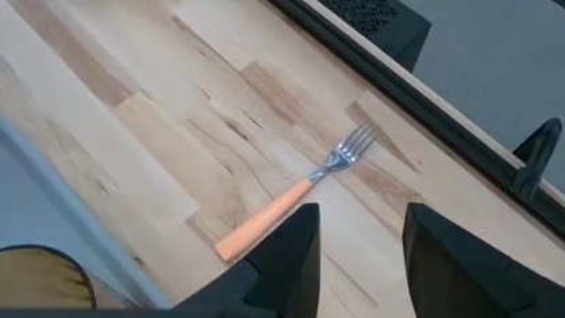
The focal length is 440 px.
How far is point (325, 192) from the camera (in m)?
0.443
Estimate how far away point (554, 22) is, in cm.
171.1
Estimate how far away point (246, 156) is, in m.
0.455
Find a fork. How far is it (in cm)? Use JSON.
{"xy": [345, 154], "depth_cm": 46.1}
